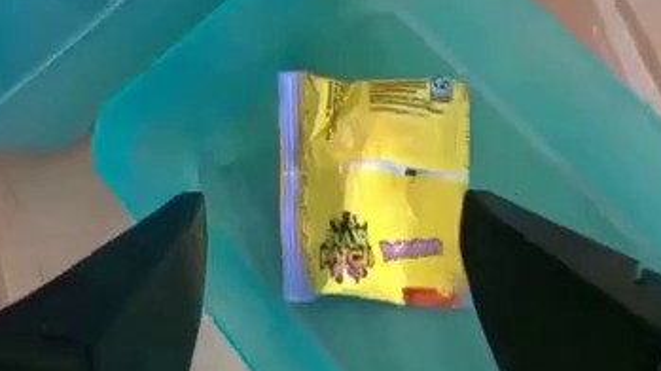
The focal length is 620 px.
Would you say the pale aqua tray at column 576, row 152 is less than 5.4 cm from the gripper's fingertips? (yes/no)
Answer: No
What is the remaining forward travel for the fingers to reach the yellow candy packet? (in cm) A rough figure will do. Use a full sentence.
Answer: Moving straight along its axis, the tool tip reaches the level of the yellow candy packet after 9 cm.
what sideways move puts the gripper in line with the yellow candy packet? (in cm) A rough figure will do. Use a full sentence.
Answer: The left/right displacement of the yellow candy packet relative to the tool tip is 2 cm to the right.
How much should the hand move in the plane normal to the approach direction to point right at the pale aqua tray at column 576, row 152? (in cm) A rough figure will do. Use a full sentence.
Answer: Aligning the claw with the pale aqua tray at column 576, row 152 in the gripper's own frame takes 9 cm to the right and 3 cm down.
